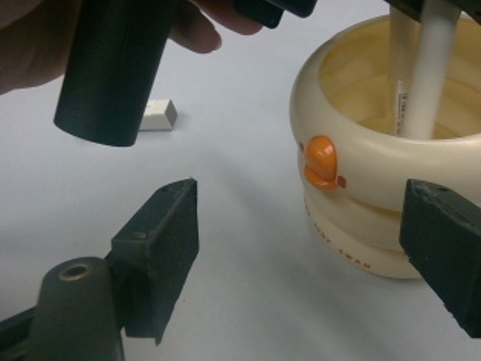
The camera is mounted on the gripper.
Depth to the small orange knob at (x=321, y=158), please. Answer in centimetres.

Approx. 12.0 centimetres

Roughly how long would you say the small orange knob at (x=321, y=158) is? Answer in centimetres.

Approx. 2.0 centimetres

